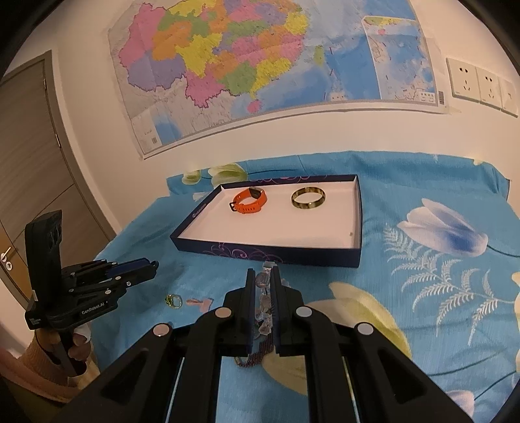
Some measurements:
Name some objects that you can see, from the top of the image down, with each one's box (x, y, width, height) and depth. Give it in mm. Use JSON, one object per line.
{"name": "shallow white box", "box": [171, 175, 191, 92], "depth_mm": 266}
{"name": "orange wristband watch", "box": [229, 187, 38, 27], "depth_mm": 384}
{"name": "patterned bangle bracelet", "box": [291, 187, 35, 22], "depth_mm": 323}

